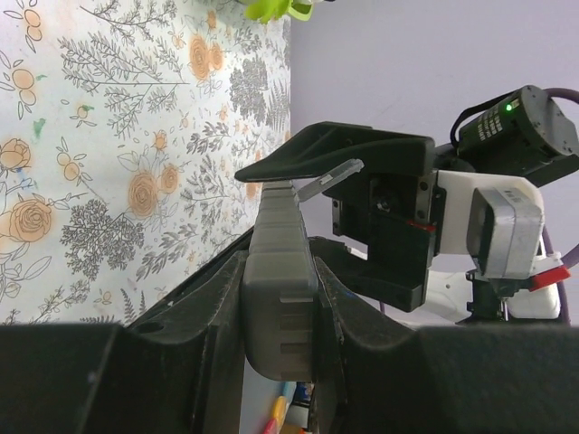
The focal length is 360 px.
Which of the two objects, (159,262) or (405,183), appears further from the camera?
(159,262)

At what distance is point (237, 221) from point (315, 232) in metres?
0.370

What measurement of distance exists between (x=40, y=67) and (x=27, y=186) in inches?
2.85

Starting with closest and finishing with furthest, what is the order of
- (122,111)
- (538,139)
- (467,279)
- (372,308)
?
(372,308)
(538,139)
(122,111)
(467,279)

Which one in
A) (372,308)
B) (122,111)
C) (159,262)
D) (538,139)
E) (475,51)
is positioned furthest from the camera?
(475,51)

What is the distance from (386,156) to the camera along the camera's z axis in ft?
0.697

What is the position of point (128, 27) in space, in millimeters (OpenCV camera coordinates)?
(-122, -153, 279)

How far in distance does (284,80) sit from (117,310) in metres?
0.537

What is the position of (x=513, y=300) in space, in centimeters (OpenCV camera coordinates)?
(29.6, 10.3, 45.0)

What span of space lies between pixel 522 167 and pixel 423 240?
0.294 ft

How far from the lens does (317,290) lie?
10.2 centimetres

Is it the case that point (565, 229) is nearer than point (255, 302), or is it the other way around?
point (255, 302)

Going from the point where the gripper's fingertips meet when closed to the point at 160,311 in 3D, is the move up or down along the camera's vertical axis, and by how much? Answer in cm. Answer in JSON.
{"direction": "down", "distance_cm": 7.3}

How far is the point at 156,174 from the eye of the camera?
0.327m

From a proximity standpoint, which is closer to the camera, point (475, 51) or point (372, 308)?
point (372, 308)

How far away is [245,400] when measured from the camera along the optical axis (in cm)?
62.1

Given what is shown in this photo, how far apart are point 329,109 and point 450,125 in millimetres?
243

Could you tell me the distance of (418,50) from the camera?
679 mm

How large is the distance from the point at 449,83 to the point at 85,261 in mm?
696

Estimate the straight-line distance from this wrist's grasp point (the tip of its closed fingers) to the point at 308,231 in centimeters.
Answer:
71.8

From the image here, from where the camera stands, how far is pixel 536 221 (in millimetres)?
175

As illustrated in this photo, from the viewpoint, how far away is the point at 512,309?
0.456 meters

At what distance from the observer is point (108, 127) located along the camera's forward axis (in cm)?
26.7

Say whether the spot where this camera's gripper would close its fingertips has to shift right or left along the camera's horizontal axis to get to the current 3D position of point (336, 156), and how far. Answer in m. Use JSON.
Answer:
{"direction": "right", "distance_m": 0.035}

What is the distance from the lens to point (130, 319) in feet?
1.013

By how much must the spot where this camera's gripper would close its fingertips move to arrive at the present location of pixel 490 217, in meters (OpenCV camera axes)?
(0.111, -0.019, 0.036)

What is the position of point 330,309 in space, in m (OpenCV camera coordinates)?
(0.012, 0.022, 0.087)
